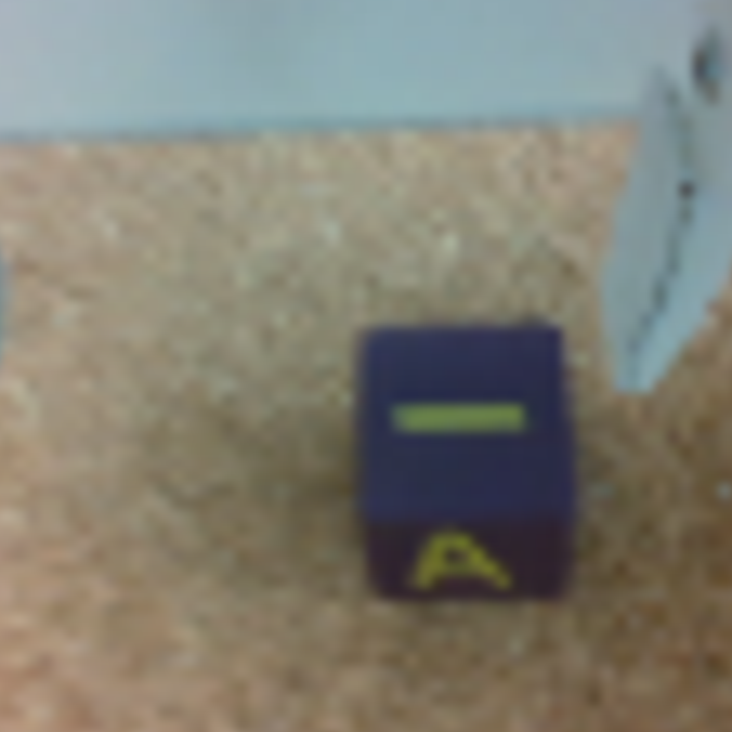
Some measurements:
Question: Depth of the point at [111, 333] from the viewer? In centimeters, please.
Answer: 26.2 cm

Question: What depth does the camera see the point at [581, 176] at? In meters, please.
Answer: 0.273 m

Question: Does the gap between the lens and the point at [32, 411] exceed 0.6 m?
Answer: No

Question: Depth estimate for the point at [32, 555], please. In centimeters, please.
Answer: 24.3 cm

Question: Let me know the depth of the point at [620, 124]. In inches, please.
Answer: 11.0 in

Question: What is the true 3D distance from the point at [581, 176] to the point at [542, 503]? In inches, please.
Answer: 3.7 in

